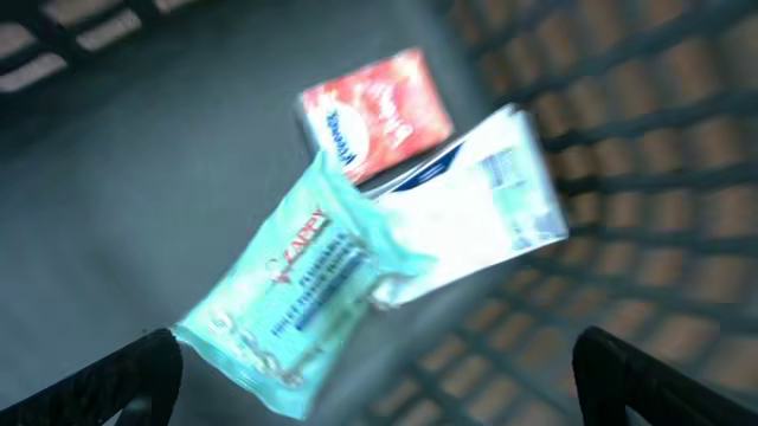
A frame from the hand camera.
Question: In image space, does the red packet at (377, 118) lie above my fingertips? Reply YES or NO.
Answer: YES

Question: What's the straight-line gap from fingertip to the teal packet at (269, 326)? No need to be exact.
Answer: 0.10 meters

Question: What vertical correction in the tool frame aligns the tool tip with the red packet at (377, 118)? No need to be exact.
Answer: up by 0.03 meters

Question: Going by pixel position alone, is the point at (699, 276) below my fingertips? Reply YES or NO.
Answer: NO

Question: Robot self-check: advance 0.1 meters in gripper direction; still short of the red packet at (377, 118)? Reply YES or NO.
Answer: YES

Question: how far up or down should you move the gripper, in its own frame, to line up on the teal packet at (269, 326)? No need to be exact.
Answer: down by 0.06 meters

